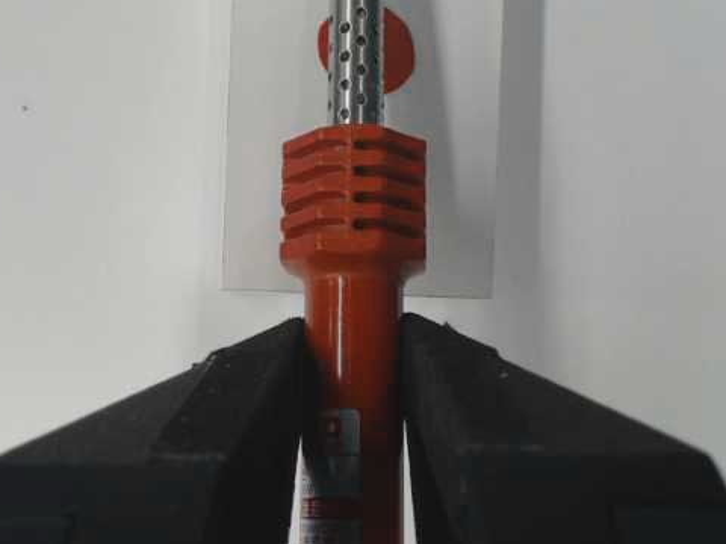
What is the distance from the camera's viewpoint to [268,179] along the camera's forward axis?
0.20 metres

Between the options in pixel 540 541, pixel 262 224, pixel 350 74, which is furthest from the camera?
pixel 262 224

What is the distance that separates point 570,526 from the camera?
7.6 centimetres

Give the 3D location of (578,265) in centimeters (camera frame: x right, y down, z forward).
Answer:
(4.8, -0.2, 22.0)

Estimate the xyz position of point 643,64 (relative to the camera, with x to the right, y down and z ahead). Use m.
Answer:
(0.063, -0.047, 0.223)

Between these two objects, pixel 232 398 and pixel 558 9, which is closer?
pixel 232 398

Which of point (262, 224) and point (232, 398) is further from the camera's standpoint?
point (262, 224)

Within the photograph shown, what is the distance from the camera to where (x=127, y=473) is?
0.260 feet

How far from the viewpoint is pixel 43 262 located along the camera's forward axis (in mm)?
207

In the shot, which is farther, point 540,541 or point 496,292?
point 496,292

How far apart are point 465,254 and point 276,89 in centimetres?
5.1

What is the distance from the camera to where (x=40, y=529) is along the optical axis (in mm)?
73

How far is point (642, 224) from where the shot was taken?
222 mm

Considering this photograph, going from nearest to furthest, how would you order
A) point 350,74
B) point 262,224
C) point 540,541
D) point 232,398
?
point 540,541, point 232,398, point 350,74, point 262,224

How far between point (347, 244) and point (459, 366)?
0.04m

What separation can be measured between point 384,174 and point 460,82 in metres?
0.06

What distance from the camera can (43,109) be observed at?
0.21m

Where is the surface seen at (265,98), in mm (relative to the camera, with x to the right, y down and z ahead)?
(-20, -35, 202)

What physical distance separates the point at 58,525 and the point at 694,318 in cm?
17.9

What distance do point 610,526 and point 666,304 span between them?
155 millimetres

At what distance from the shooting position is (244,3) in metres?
0.20

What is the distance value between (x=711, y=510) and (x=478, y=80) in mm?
142

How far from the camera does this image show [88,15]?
0.21 metres
